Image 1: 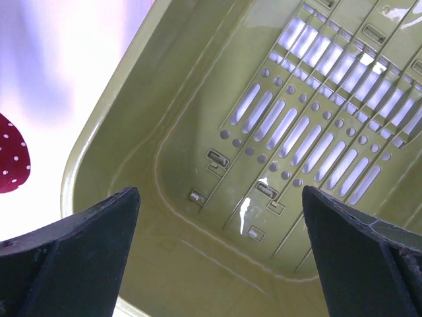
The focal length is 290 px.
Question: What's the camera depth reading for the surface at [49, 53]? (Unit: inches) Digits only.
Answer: 12.6

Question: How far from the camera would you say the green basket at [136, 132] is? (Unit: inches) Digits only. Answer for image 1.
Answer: 8.9

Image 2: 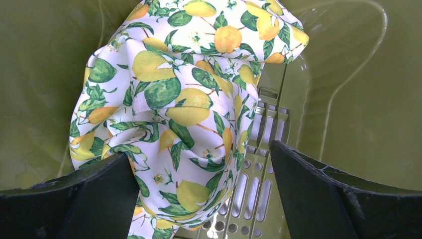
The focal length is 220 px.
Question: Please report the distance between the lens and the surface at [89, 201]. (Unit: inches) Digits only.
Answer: 3.1

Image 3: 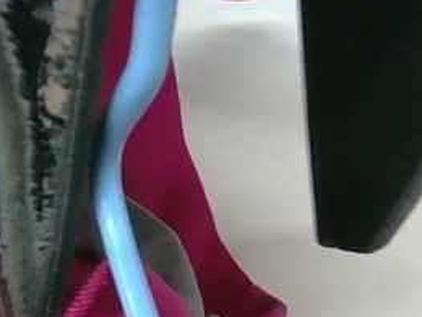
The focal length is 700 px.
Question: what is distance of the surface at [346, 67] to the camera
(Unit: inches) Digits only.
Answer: 4.3

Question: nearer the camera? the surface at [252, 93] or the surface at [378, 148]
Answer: surface at [378, 148]

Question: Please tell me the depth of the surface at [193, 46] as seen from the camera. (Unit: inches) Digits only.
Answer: 19.7

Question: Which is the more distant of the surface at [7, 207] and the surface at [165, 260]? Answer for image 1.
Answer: surface at [7, 207]

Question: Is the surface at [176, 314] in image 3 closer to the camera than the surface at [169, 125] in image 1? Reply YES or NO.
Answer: YES.

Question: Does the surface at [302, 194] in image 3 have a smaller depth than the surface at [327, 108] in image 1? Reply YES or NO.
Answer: NO.

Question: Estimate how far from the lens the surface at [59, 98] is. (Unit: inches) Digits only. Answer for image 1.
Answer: 12.8

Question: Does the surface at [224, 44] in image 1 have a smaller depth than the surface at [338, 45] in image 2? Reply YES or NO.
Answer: NO.

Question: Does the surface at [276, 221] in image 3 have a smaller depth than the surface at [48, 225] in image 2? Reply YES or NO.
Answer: NO.

